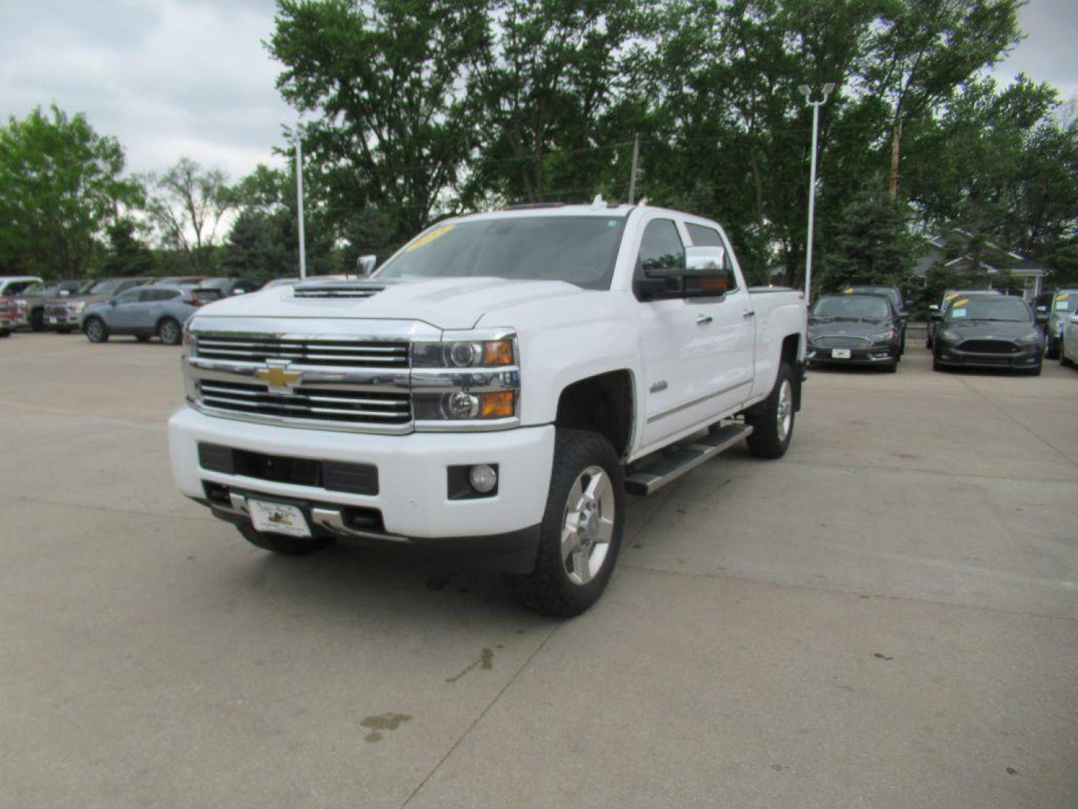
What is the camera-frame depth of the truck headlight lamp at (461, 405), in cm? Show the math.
Edge pixels: (446, 405), (479, 405)
Real size across the line of sight ≈ 13.2 cm
Apparent size = 479 - 446 = 33 px
Focal length ≈ 820 px
Depth = focal length × real size / apparent size = 820 × 13.2 / 33 = 328.0 cm
